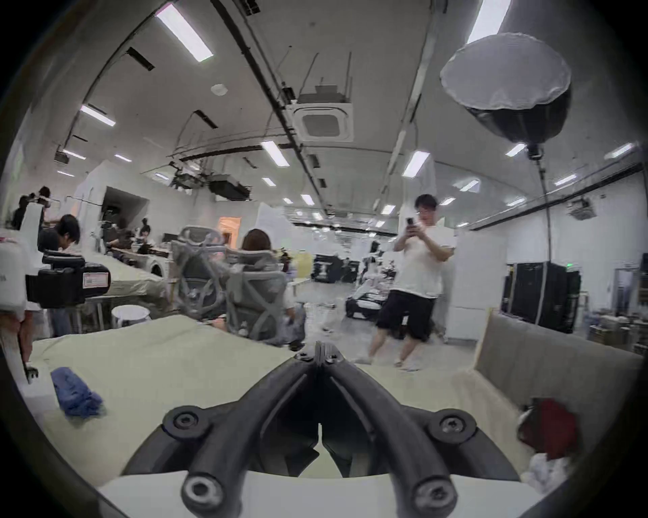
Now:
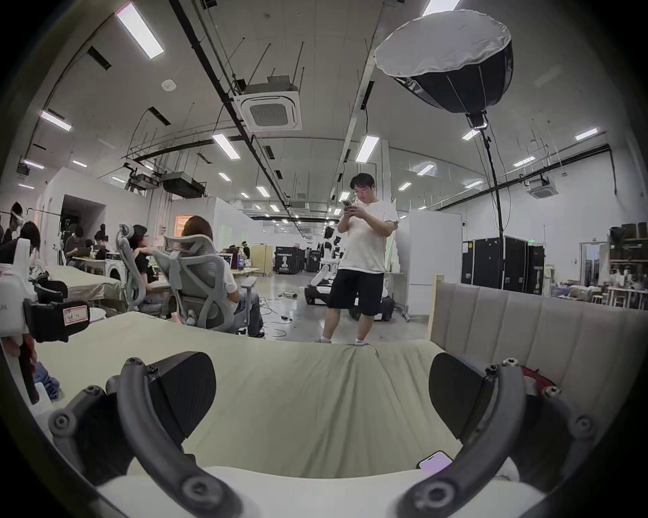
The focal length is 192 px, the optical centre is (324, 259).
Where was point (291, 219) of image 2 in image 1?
[331, 227]
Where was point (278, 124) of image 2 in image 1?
[330, 135]
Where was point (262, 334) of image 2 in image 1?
[303, 345]
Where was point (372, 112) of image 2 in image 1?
[422, 127]
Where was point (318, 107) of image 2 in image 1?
[365, 118]
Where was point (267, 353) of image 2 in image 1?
hidden
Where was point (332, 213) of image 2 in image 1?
[373, 224]
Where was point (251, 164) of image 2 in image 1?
[297, 171]
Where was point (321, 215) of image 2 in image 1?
[362, 225]
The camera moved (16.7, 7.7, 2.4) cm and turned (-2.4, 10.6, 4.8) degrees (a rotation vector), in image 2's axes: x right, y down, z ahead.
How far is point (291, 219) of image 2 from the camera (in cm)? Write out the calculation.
In image 1: (331, 227)
Lens distortion: small
Without the rotation = (331, 227) rotated by (2.4, -10.6, -4.8) degrees = (292, 219)
Disparity in x = 292 − 291 = 1 px, too small to triangulate
Depth ≈ 759.0 cm
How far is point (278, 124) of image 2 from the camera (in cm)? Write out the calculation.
In image 1: (330, 135)
Lens distortion: too large to triangulate
Depth ≈ 277.0 cm
